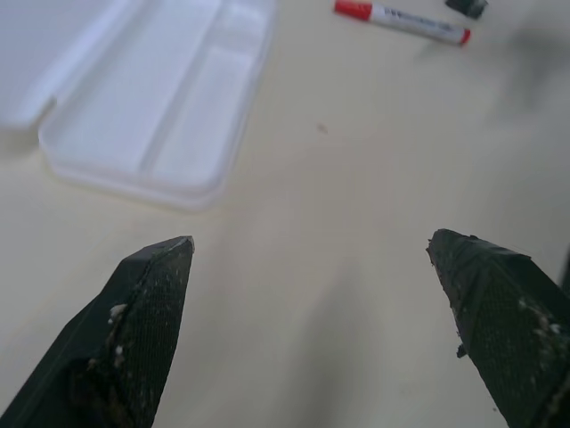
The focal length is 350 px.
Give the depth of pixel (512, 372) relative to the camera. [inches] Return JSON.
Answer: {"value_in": 2.6}
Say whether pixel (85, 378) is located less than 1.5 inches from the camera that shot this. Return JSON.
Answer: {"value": false}
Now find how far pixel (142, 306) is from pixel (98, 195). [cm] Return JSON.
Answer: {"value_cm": 12.7}
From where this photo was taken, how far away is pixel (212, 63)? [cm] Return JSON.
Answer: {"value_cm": 23.9}
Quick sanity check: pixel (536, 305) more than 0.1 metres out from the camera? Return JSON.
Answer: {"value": false}
